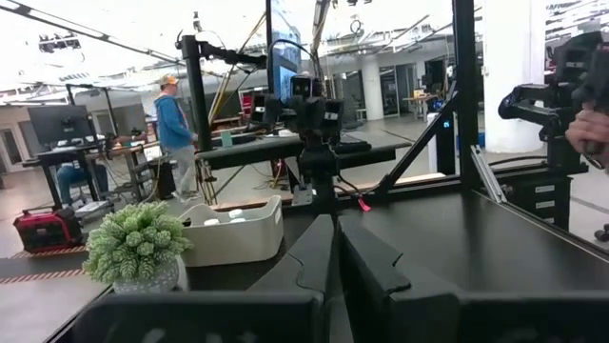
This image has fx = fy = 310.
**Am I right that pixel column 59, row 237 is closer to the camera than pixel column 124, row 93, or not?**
yes

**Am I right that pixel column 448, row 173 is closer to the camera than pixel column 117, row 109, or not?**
yes

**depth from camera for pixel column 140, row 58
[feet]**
Relative to the camera, pixel column 140, row 58 sits at a depth of 12.3 feet.

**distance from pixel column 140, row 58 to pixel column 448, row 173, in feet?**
Pixel column 140, row 58 and pixel column 448, row 173 sit about 13.5 feet from each other.

